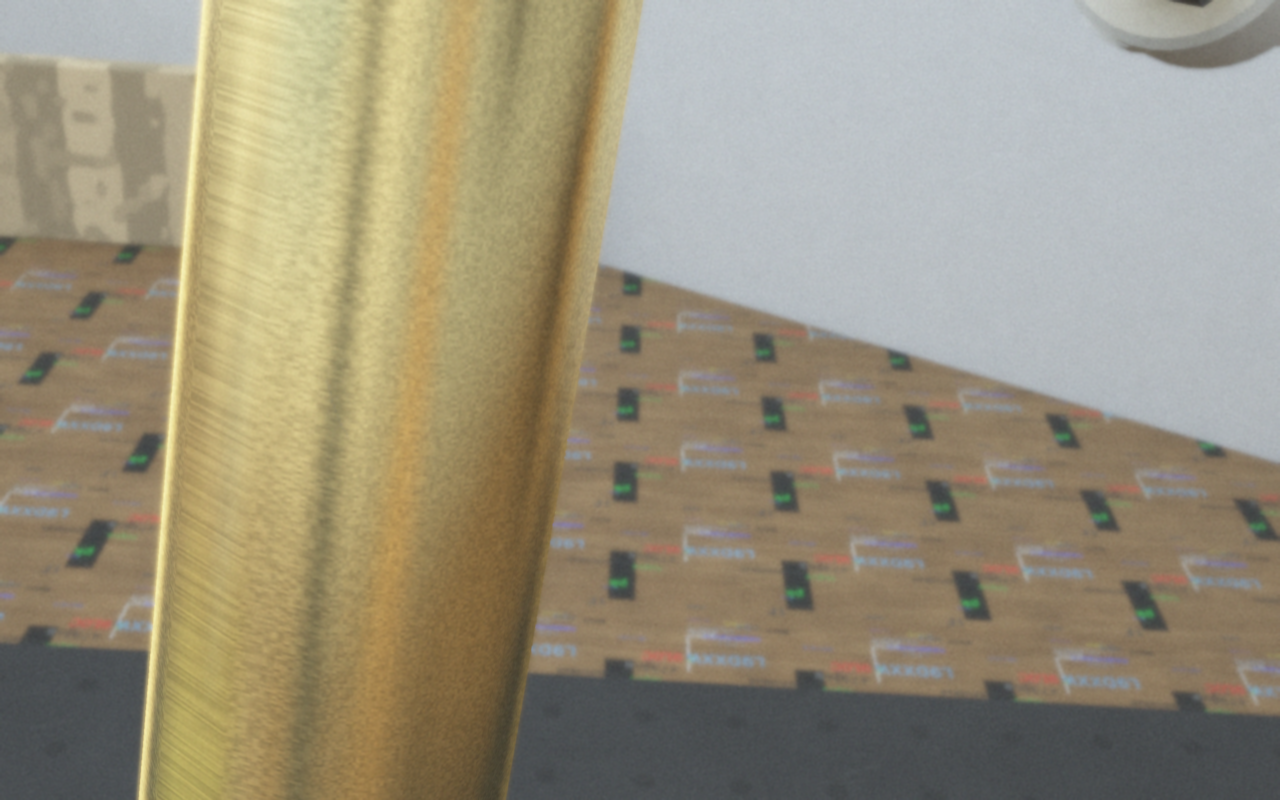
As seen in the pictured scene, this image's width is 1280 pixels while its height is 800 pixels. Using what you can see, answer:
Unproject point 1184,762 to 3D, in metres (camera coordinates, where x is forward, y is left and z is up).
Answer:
(0.727, -0.262, -0.174)

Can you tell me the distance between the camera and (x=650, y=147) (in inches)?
111.70

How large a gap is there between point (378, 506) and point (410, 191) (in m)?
0.034

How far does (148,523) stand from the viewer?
6.939ft

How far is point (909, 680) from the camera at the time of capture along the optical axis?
192.0cm

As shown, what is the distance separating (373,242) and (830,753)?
60.9 cm

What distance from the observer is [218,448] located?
160 millimetres

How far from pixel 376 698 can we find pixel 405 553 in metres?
0.018

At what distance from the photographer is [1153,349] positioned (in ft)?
8.214

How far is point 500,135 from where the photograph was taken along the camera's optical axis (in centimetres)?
14.7

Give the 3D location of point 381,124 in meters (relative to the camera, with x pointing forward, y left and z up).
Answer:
(0.144, 0.025, 0.026)

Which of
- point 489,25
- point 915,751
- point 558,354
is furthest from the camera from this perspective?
point 915,751

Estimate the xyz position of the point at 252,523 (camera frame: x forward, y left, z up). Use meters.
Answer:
(0.160, 0.041, -0.013)

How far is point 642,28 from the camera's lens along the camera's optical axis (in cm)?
274.6

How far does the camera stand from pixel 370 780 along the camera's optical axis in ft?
0.556

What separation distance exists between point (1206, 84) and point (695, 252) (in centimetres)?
97.3

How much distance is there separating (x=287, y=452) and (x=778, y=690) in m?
0.624

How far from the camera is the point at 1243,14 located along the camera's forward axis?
42.9 centimetres

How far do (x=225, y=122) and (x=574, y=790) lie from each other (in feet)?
1.873

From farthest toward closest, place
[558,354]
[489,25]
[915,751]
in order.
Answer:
[915,751]
[558,354]
[489,25]

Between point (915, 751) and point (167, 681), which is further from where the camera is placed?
point (915, 751)

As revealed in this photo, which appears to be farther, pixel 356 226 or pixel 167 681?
pixel 167 681

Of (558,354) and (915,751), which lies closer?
(558,354)
